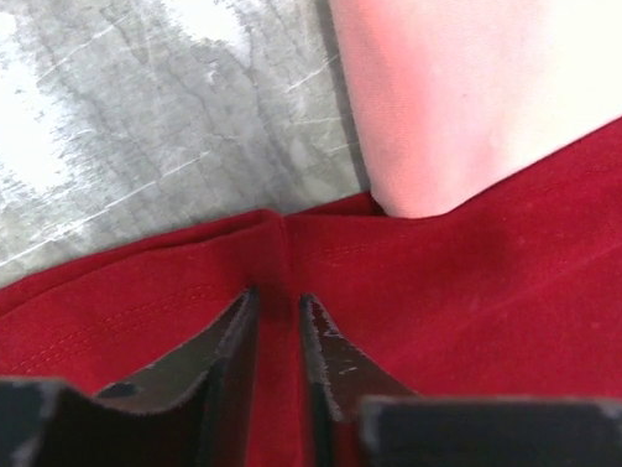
Looking at this photo, what's the depth of the point at x=474, y=97? Answer in metres.
=> around 0.131 m
what depth is the point at x=616, y=278 at
Answer in metres.
=> around 0.194 m
What's the as-the-crow-flies distance from the point at x=474, y=97 to the point at x=270, y=146? Answer in metres.
=> around 0.062 m
What's the distance from my viewpoint to the point at x=497, y=118? Answer in metres.
=> around 0.135 m
For the log: distance between the point at x=497, y=118 and the point at x=224, y=84? Answer in metres.
=> around 0.079 m
What distance separates the point at x=224, y=84 from the camera? Answer in metres.
=> around 0.146 m
Measure the straight-line distance from the point at x=288, y=337 to the point at x=616, y=278. Answer in metres.
=> around 0.133 m
